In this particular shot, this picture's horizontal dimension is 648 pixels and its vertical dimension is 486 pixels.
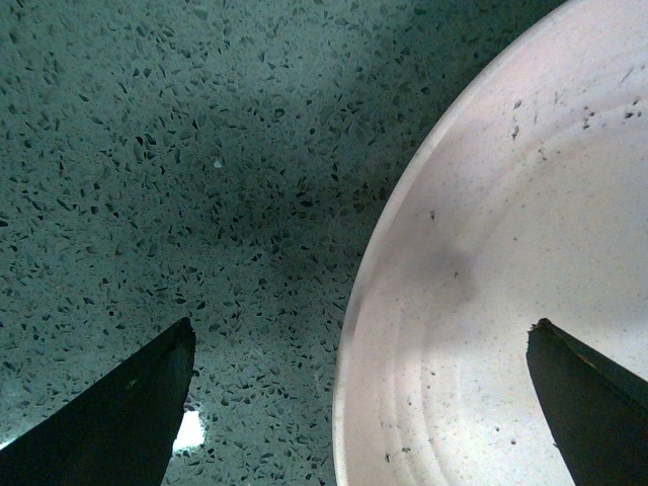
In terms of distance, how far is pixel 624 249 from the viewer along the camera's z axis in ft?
0.401

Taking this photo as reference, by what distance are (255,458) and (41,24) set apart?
0.133 meters

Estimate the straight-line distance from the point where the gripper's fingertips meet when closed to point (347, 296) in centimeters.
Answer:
1.9

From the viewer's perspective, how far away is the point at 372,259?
8.8 centimetres

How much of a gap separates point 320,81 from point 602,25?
0.231 feet

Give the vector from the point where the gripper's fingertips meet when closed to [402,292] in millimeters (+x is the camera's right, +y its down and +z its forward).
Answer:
(13, -9, 11)

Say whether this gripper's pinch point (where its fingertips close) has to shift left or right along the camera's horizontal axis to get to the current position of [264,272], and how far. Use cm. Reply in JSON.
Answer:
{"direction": "left", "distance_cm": 2.6}

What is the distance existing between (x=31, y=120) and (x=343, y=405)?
0.107m

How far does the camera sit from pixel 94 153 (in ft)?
0.352

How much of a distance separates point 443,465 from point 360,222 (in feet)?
0.259

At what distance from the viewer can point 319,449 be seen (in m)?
0.122

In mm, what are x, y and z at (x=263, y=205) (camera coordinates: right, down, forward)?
(-17, -12, 113)

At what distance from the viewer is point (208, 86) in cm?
10.9

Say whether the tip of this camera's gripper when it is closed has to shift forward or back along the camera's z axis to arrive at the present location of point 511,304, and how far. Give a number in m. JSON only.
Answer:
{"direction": "forward", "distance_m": 0.018}

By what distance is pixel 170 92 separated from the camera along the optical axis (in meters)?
0.108

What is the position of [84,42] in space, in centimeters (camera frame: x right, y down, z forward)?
(-6.3, -5.4, 10.5)

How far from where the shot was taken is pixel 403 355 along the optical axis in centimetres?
11.7

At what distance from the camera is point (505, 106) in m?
0.105

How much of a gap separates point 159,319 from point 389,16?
0.106 meters

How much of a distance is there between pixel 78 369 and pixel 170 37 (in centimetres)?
9.4

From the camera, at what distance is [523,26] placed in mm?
116

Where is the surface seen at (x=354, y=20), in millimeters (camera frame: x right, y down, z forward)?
(9, -63, 111)
